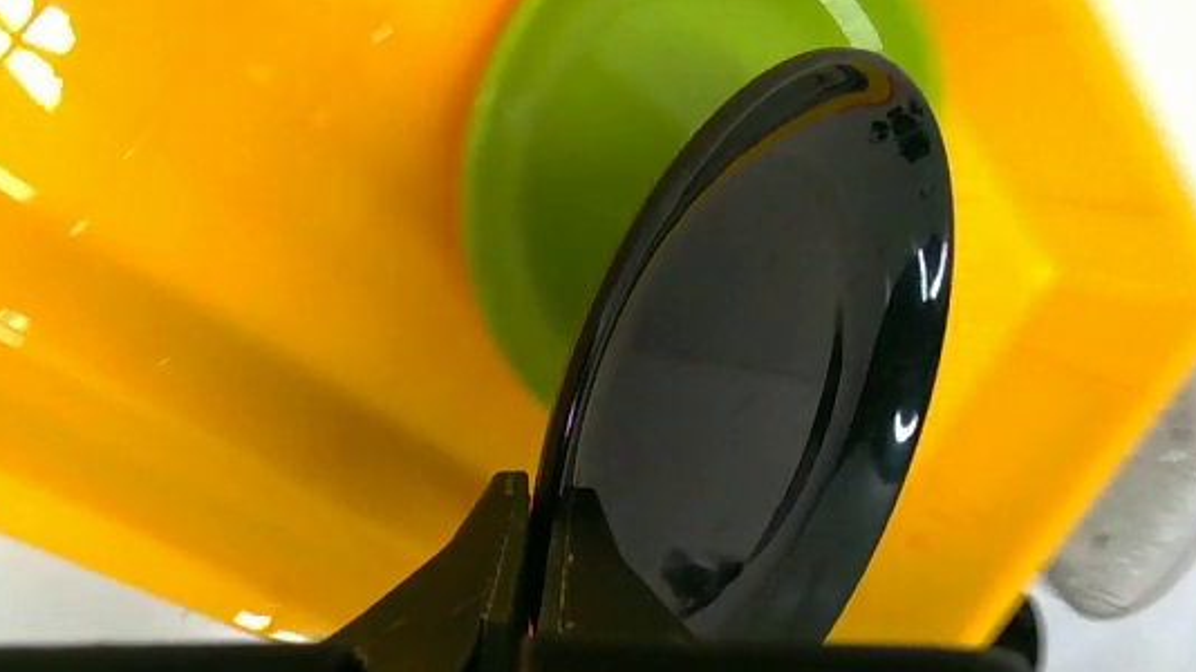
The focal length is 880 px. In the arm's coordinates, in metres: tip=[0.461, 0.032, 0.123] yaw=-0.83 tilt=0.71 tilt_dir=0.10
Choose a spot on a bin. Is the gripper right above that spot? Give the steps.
Bin: at (135, 258)
Going straight down, the gripper lands at: (386, 347)
Gap right in the picture ≈ -0.057 m
Gap up in the picture ≈ 0.028 m
Picture right, in the arm's axes = (cos(yaw), sin(yaw)) = (cos(-0.83), sin(-0.83)) = (0.675, -0.738)
Picture up, in the arm's axes = (-sin(yaw), cos(yaw)) = (0.738, 0.675)
Move = gap right × picture right + gap up × picture up = -0.057 × (0.675, -0.738) + 0.028 × (0.738, 0.675) = (-0.018, 0.061) m
New position = tip + move = (0.461, 0.032) + (-0.018, 0.061) = (0.443, 0.093) m
Length of the move = √((-0.018)² + 0.061²) = 0.064 m
Lined up (within 0.02 m)? 0.064 ≥ 0.02, so no
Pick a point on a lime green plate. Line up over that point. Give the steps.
Lime green plate: at (628, 101)
Going straight down, the gripper lands at: (386, 347)
Gap right in the picture ≈ 0.065 m
Gap up in the picture ≈ 0.062 m
Picture right, in the arm's axes = (cos(yaw), sin(yaw)) = (cos(-0.83), sin(-0.83)) = (0.675, -0.738)
Picture up, in the arm's axes = (-sin(yaw), cos(yaw)) = (0.738, 0.675)
Move = gap right × picture right + gap up × picture up = 0.065 × (0.675, -0.738) + 0.062 × (0.738, 0.675) = (0.090, -0.006) m
New position = tip + move = (0.461, 0.032) + (0.090, -0.006) = (0.551, 0.026) m
Length of the move = √(0.090² + (-0.006)²) = 0.090 m
Lined up to begin with (within 0.02 m)? 0.090 ≥ 0.02, so no
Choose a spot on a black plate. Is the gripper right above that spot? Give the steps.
Black plate: at (762, 370)
Going straight down, the gripper lands at: (386, 347)
Gap right in the picture ≈ 0.060 m
Gap up in the picture ≈ 0.009 m, ignoring height (the point only appears below the landing spot because of the viewpoint)
Picture right, in the arm's axes = (cos(yaw), sin(yaw)) = (cos(-0.83), sin(-0.83)) = (0.675, -0.738)
Picture up, in the arm's axes = (-sin(yaw), cos(yaw)) = (0.738, 0.675)
Move = gap right × picture right + gap up × picture up = 0.060 × (0.675, -0.738) + 0.009 × (0.738, 0.675) = (0.047, -0.038) m
New position = tip + move = (0.461, 0.032) + (0.047, -0.038) = (0.508, -0.006) m
Length of the move = √(0.047² + (-0.038)²) = 0.060 m
Lined up (within 0.02 m)? 0.060 ≥ 0.02, so no
